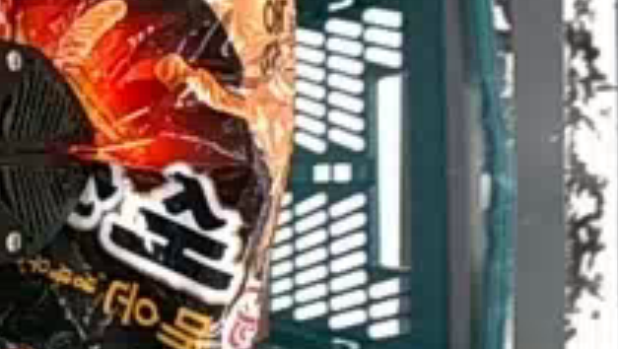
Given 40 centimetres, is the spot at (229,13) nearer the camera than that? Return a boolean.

True

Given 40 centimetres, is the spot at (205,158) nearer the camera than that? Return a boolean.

True

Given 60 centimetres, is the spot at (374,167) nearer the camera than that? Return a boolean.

True

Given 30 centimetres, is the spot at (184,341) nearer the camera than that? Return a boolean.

True

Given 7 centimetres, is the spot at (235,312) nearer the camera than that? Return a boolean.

False

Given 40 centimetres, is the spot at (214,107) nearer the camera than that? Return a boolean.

True

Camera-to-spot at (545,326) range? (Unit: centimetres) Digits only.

207.3

